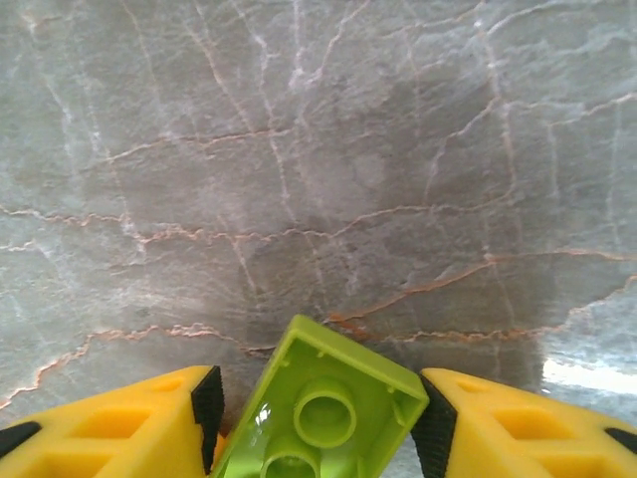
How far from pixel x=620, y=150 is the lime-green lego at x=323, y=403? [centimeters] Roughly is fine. 7
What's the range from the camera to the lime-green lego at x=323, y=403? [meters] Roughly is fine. 0.08
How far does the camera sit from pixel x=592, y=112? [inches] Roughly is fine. 3
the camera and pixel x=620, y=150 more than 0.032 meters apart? Yes
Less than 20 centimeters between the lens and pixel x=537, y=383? Yes
